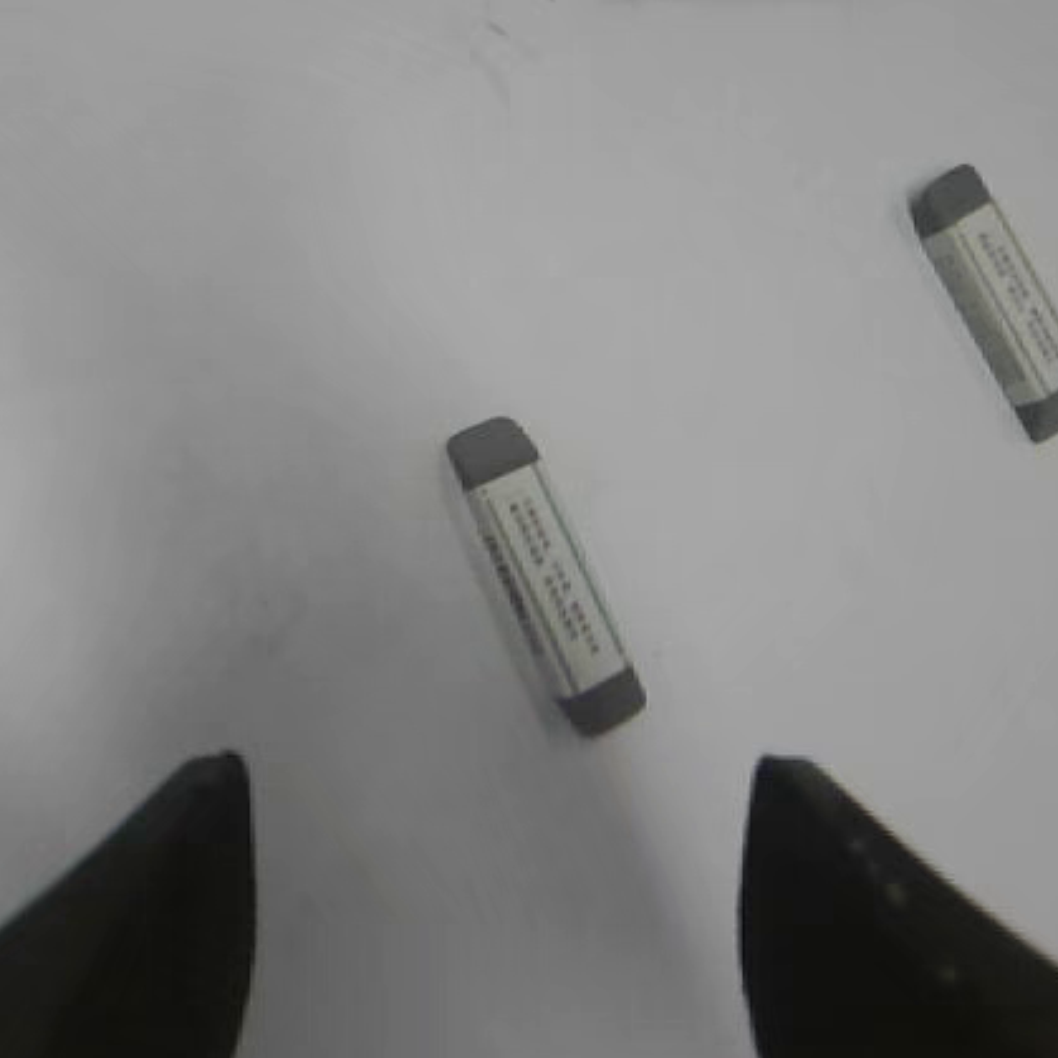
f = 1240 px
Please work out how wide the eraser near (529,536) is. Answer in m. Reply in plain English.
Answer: The eraser near (529,536) measures 0.018 m across.
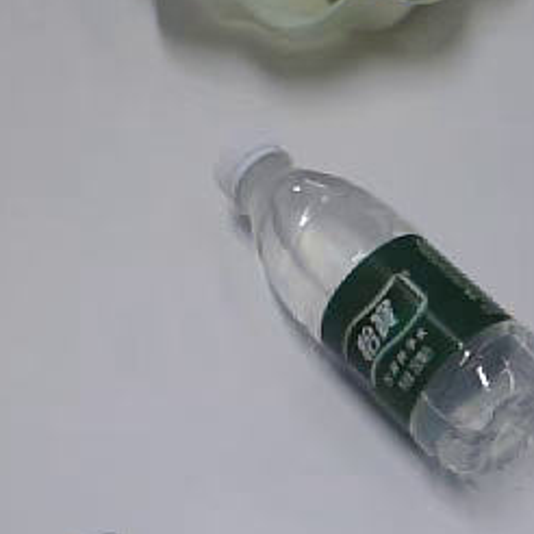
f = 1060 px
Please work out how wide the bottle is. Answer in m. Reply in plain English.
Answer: The bottle measures 0.056 m across.
